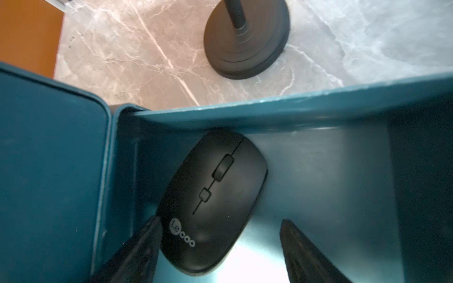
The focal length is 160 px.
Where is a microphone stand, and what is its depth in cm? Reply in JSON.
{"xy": [245, 41], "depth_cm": 19.7}
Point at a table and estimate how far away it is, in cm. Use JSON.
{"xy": [122, 49], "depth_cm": 31.5}
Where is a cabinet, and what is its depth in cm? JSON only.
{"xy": [49, 146], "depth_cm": 5.5}
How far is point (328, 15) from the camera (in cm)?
18.0
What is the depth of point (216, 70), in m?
0.22
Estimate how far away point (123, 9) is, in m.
0.33
